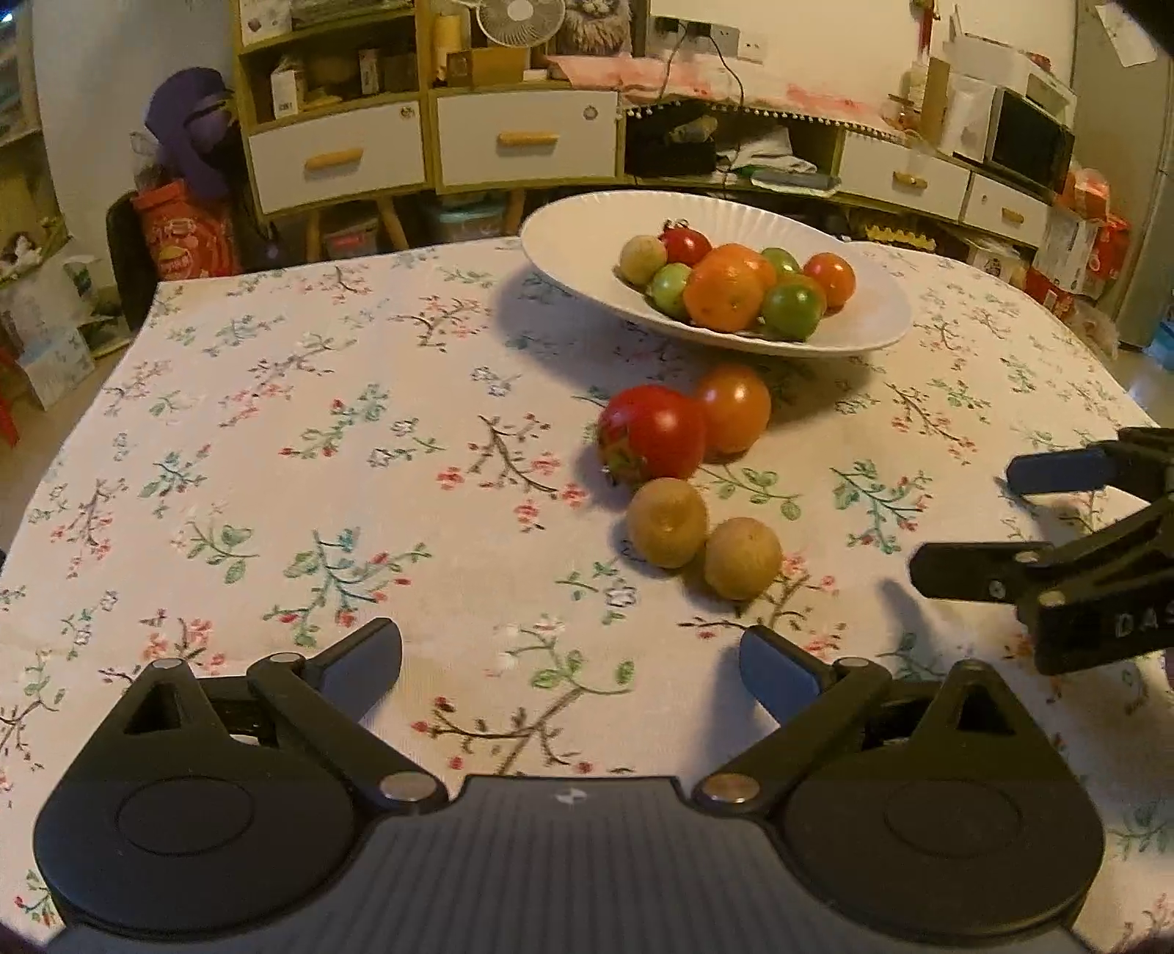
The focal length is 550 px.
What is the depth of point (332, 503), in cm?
18.4
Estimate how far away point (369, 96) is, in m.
0.852
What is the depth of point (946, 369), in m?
0.259
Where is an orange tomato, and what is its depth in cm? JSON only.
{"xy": [731, 395], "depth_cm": 19.4}
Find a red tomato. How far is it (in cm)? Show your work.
Position in the image: (650, 428)
Edge pixels: (598, 440), (704, 427)
Size in the image = √((704 − 598)² + (440 − 427)²) = 107 px
Actual size ≈ 3.7 cm
Distance = focal length × actual size ÷ size in the image = 550 × 3.7 ÷ 107 = 19.0 cm
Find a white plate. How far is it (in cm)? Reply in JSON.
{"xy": [572, 240], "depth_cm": 27.6}
